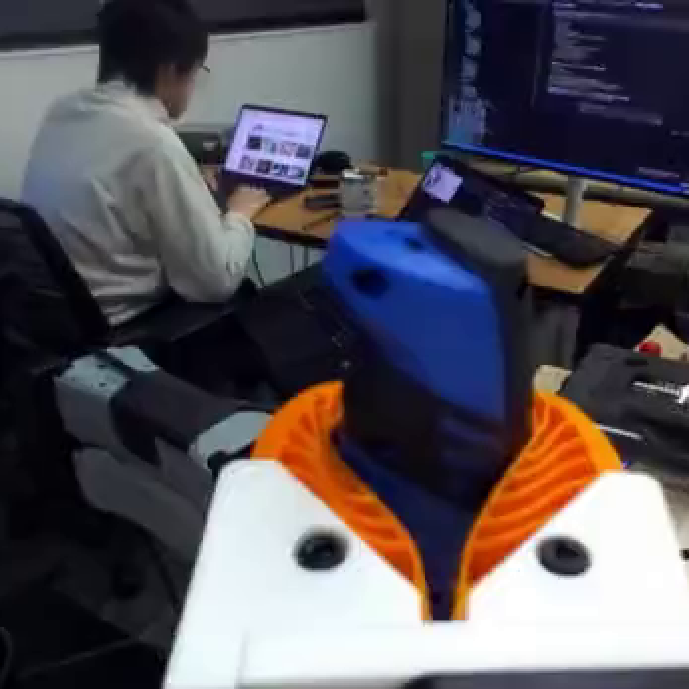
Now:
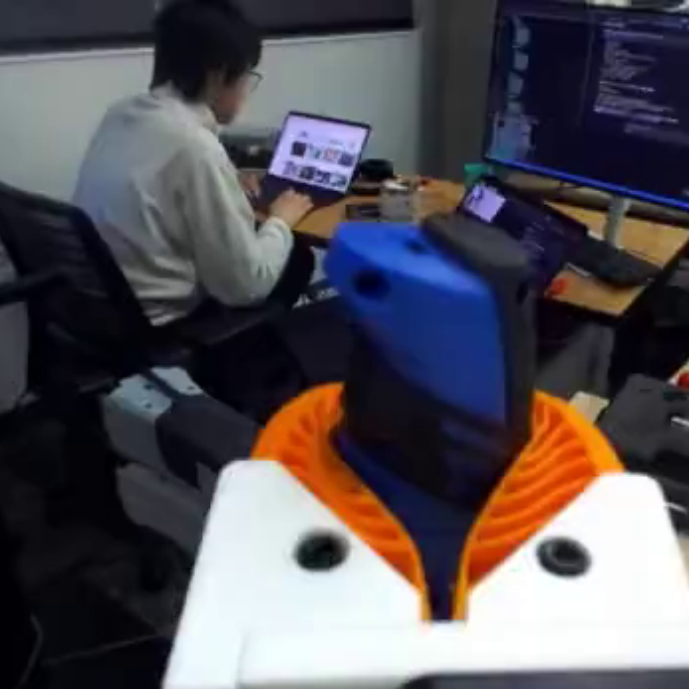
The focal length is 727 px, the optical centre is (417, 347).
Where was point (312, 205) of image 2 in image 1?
[270, 198]
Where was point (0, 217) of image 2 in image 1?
out of view
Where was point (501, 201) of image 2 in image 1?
[458, 181]
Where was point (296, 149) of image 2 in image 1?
[252, 143]
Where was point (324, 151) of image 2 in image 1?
[280, 144]
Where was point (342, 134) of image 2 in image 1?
[298, 126]
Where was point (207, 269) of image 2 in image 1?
[171, 265]
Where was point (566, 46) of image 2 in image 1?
[518, 29]
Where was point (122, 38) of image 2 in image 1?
[65, 36]
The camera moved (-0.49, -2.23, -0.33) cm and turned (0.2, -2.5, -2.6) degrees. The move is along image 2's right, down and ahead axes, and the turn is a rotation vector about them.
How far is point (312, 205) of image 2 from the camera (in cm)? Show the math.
In image 1: (270, 198)
Lens distortion: small
Corrected for the turn = (270, 198) rotated by (-0.2, 2.5, 2.6) degrees = (310, 196)
Parallax in y = 196 - 205 = -9 px, too small to triangulate
Depth by eye ≈ 196.8 cm
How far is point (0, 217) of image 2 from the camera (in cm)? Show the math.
In image 1: out of view, so can't triangulate
Depth by eye ≈ 150.3 cm
